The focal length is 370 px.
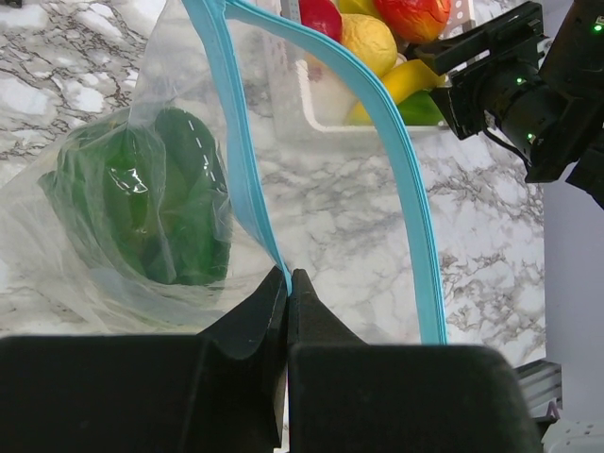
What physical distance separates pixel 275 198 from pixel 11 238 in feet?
0.775

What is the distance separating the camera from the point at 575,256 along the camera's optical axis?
0.729m

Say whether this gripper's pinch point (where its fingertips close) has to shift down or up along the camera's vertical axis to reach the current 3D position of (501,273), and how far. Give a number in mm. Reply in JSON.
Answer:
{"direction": "down", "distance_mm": 57}

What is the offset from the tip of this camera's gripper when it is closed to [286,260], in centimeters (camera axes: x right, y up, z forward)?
(-1.4, -1.5, 26.8)

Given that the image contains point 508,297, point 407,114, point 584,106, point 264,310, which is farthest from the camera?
point 508,297

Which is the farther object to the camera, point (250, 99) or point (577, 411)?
point (577, 411)

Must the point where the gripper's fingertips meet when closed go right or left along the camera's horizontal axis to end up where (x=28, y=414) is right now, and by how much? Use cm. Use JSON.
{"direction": "left", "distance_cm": 1.7}

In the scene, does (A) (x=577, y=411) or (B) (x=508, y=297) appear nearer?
(B) (x=508, y=297)

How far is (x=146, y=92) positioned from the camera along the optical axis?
33.1cm

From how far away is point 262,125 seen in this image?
0.404m

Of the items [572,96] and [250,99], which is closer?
[572,96]

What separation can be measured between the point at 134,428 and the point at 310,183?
0.414m

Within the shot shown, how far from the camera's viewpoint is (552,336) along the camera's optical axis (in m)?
0.768

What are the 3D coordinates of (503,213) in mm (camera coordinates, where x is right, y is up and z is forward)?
(364, 32, 671)

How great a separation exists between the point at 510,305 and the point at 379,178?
390 millimetres

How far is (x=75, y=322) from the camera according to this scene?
0.304 metres

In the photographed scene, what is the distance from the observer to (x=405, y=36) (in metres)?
0.439

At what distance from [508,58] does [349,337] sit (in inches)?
14.81

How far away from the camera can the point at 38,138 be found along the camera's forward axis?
11.53 inches

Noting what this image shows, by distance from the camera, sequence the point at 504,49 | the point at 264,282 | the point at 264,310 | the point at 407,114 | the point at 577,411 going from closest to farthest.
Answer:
the point at 264,310, the point at 264,282, the point at 504,49, the point at 407,114, the point at 577,411

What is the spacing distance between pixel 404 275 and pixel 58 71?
0.453 m

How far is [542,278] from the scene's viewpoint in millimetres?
749

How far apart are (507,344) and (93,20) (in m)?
0.765

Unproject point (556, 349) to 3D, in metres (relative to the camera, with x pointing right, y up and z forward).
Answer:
(0.527, -0.248, 0.765)

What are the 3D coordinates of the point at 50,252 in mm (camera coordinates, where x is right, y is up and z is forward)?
(-201, -17, 290)

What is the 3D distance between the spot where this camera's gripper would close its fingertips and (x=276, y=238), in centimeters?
26.3

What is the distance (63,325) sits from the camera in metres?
0.300
